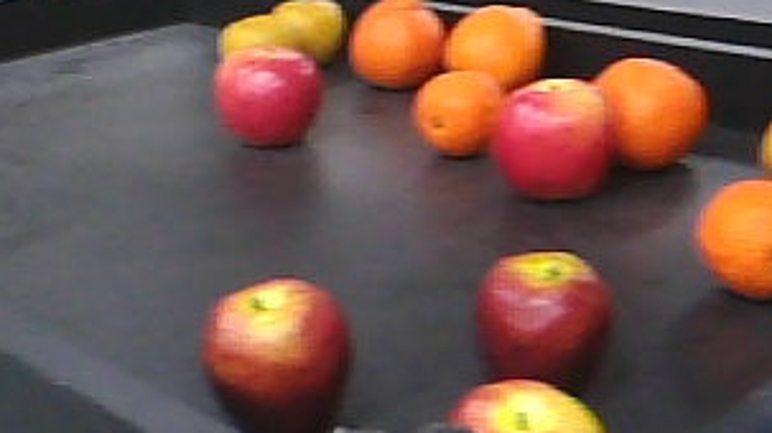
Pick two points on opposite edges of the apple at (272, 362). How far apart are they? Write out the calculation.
Actual size: about 7.5 cm
Opposite edges: (202, 362), (350, 362)
Apparent size = 350 - 202 = 148 px
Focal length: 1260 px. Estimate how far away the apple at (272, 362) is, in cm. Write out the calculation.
Depth = focal length * actual size / apparent size = 1260 * 7.5 / 148 = 63.9 cm
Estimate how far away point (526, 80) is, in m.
1.198
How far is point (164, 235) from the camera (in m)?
0.948
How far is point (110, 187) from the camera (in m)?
1.057
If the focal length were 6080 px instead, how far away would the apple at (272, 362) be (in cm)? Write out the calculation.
Depth = focal length * actual size / apparent size = 6080 * 7.5 / 148 = 308.1 cm
